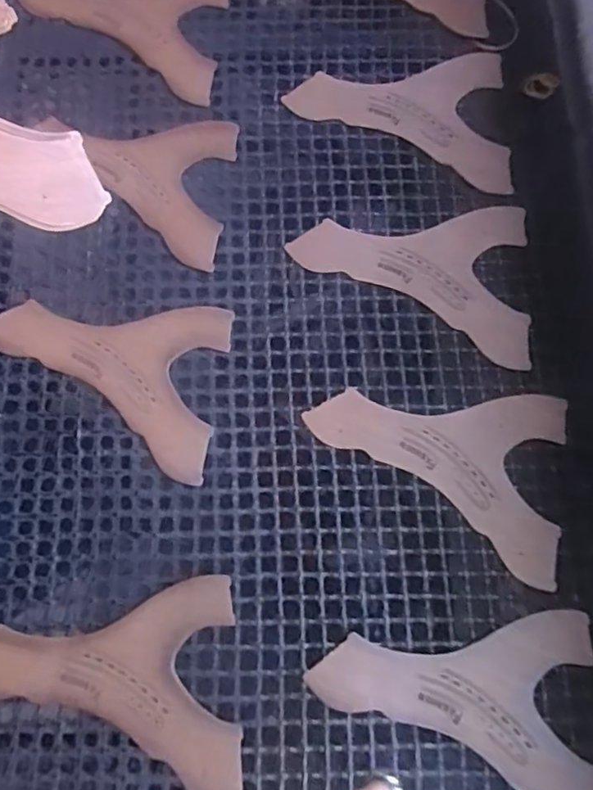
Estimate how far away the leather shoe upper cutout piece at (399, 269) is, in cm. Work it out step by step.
Edge pixels: (285, 246), (526, 244)
True size ≈ 23.0 cm
Size in pixels = √((526 − 285)² + (246 − 244)²) = 241 px
Focal length ≈ 610 px
Depth = focal length × true size / size in pixels = 610 × 23.0 / 241 = 58.2 cm
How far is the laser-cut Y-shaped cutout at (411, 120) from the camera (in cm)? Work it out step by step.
Edge pixels: (282, 102), (502, 82)
True size ≈ 22.7 cm
Size in pixels = √((502 − 282)² + (102 − 82)²) = 221 px
Depth = focal length × true size / size in pixels = 610 × 22.7 / 221 = 62.7 cm
